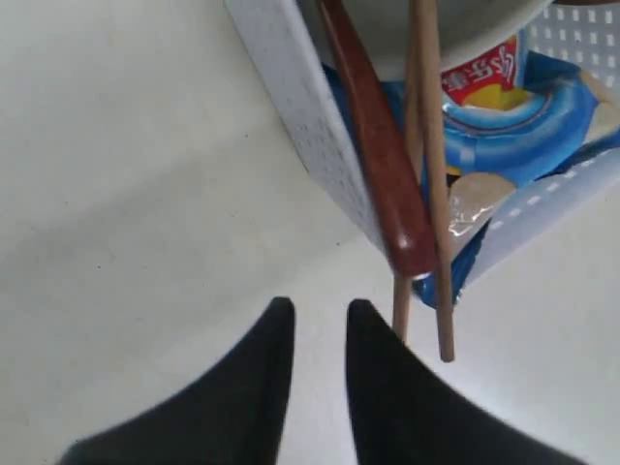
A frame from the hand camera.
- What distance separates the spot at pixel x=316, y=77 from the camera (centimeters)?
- ~12.7 cm
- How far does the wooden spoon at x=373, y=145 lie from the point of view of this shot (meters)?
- ~0.140 m
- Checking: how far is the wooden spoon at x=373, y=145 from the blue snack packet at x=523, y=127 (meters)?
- ~0.064 m
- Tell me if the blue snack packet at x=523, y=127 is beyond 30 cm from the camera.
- no
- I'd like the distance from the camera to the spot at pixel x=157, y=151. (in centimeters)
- ~20.1 cm
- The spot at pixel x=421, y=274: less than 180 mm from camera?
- yes
